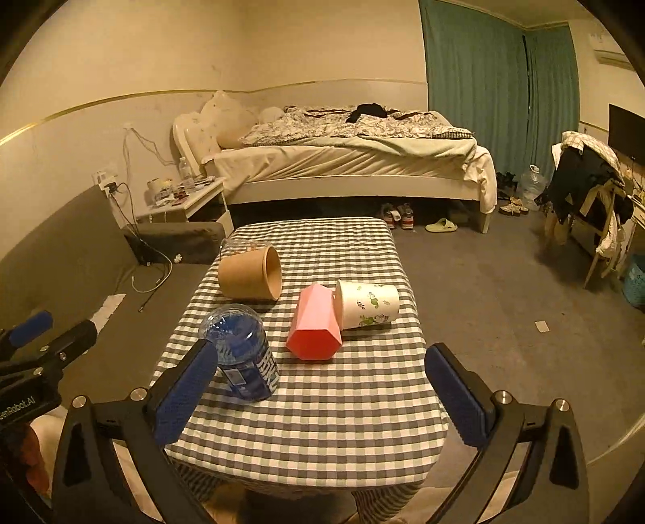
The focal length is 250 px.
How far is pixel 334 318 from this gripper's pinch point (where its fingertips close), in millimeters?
184

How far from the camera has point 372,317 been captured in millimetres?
319

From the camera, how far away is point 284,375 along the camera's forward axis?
29.6 centimetres

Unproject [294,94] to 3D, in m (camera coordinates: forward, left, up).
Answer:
(2.308, 0.321, 2.003)

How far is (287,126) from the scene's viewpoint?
1.494 metres

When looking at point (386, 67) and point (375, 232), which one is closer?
point (375, 232)

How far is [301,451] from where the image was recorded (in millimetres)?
213

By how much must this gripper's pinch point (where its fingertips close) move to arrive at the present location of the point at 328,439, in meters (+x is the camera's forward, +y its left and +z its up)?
(0.094, -0.005, -0.145)

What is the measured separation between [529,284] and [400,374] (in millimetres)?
1340

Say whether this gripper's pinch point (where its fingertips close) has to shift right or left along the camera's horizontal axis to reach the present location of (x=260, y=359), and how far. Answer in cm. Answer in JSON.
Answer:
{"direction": "left", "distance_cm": 6.5}

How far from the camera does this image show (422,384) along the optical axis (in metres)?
0.265

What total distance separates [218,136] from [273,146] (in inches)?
24.14

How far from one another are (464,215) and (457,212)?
57 mm

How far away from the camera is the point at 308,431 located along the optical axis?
0.233m

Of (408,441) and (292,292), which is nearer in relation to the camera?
(408,441)

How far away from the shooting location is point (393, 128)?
4.525ft

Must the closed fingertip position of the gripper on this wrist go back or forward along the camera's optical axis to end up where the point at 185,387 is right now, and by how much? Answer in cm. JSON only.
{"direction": "back", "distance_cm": 5.4}

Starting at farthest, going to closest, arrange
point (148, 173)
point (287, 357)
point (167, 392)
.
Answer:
point (148, 173), point (287, 357), point (167, 392)

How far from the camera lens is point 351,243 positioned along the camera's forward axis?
1.760 feet

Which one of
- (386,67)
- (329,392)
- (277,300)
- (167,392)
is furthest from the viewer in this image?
(386,67)

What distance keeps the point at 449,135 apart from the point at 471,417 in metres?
1.625

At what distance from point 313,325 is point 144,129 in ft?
5.094

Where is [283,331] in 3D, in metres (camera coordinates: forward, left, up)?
(0.355, 0.057, -0.089)

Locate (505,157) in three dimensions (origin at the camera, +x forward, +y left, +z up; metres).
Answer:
(2.376, -2.428, 1.503)

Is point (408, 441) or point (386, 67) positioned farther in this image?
point (386, 67)

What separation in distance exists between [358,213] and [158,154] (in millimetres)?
1441

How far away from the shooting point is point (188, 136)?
1314 millimetres
